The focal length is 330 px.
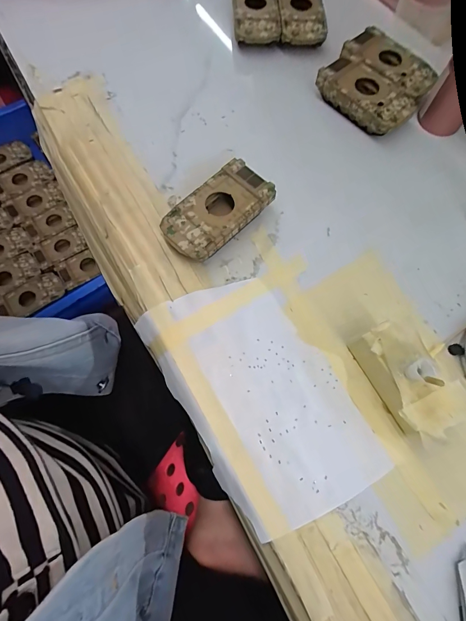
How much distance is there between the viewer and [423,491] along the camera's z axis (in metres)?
0.234

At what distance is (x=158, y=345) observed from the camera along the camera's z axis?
0.880 ft

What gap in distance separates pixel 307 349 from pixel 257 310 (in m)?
0.050

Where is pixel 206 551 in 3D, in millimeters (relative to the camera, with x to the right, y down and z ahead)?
(-33, 303, 420)

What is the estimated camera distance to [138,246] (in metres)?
0.282

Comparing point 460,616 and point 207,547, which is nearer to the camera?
point 460,616

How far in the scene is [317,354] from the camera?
26.3 centimetres

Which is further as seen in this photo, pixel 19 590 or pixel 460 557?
pixel 460 557

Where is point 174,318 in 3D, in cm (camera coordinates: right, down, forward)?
(-4.7, 0.7, 26.7)

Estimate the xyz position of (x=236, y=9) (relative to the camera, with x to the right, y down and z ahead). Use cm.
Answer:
(0.4, -33.2, 36.8)

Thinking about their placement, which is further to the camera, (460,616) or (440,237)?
(440,237)

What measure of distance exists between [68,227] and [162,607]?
53.0 centimetres

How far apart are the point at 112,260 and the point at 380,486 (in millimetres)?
270

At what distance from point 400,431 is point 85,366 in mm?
271

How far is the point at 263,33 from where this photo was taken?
0.361 m

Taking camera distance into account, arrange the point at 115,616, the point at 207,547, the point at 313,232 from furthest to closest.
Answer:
the point at 207,547 → the point at 313,232 → the point at 115,616

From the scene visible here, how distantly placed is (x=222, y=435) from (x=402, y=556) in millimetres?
141

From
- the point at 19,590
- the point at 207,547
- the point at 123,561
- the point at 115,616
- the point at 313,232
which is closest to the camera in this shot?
the point at 19,590

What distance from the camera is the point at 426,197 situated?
32.2 cm

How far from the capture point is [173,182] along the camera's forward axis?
0.317m

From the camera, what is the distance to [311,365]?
10.23 inches

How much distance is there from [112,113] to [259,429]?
337mm

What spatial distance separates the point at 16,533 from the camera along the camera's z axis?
0.163m
